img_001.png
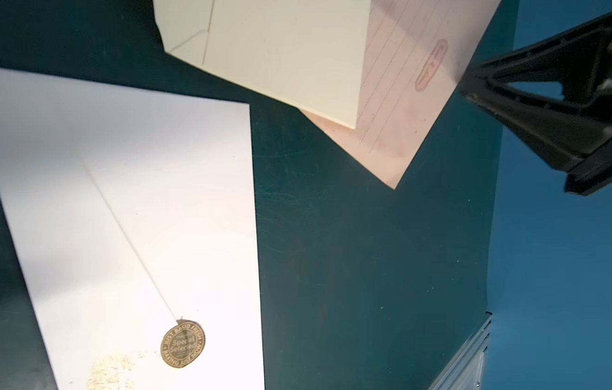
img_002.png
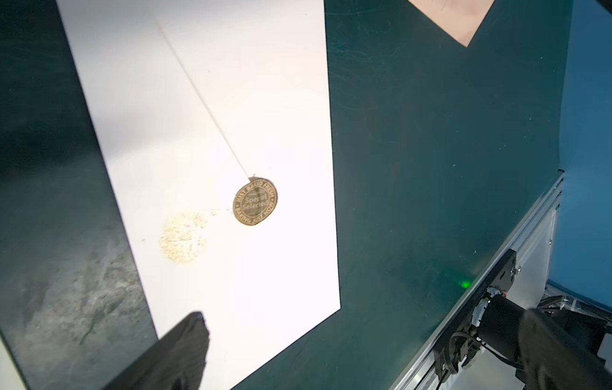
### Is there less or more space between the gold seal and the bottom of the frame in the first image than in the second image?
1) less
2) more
1

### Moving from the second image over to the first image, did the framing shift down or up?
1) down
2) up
2

